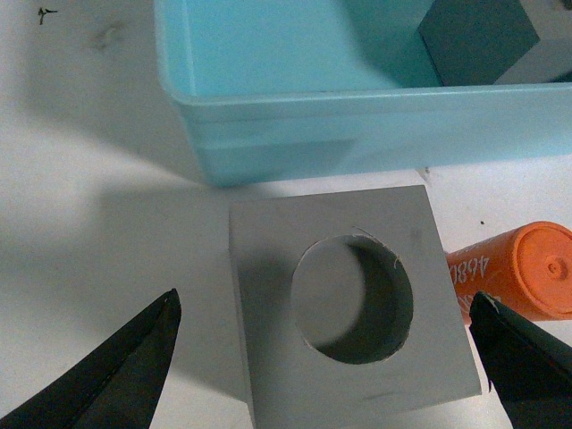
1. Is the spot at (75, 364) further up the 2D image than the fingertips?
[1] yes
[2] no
2
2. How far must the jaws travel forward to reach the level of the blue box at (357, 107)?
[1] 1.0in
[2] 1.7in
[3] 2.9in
3
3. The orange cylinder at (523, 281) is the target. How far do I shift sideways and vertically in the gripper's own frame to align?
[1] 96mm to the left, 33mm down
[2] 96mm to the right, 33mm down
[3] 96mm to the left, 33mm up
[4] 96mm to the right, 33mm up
2
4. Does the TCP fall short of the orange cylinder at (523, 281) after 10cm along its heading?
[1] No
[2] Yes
1
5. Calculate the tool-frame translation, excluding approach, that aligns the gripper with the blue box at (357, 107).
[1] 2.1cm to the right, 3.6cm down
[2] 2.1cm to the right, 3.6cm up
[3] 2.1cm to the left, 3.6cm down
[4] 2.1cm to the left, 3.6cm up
2
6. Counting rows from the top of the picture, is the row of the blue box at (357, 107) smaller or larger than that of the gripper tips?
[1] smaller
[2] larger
1
